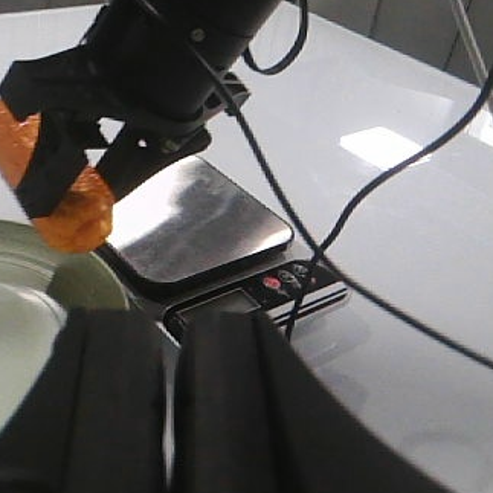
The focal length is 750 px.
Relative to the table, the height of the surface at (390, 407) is 0 cm.
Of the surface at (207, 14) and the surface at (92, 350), the surface at (207, 14) is lower.
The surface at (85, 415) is 27 cm above the table.
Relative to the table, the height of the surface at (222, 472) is 27 cm.
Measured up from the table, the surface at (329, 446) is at 27 cm.
